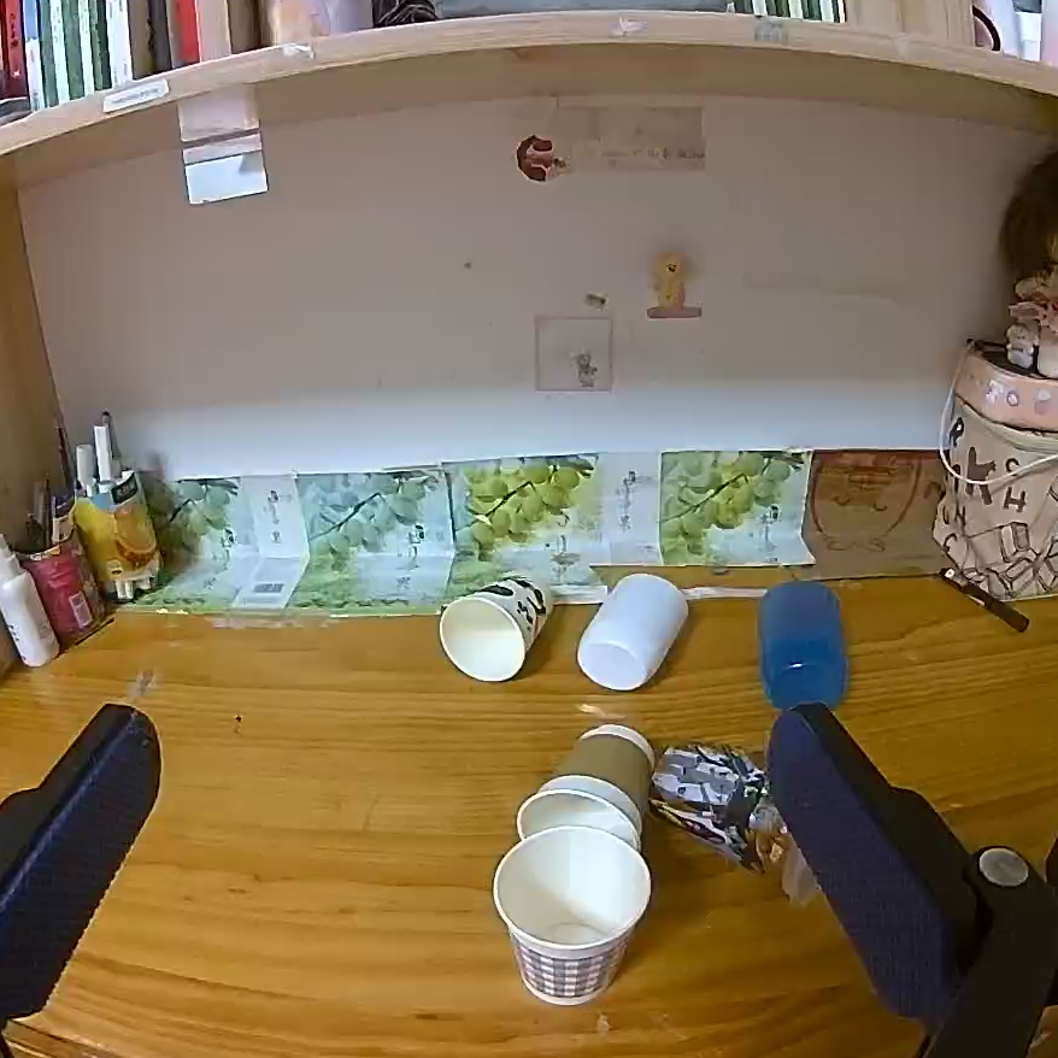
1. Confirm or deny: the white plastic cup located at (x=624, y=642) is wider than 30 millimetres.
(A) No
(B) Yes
B
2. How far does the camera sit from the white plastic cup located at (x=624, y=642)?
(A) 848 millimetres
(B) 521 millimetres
B
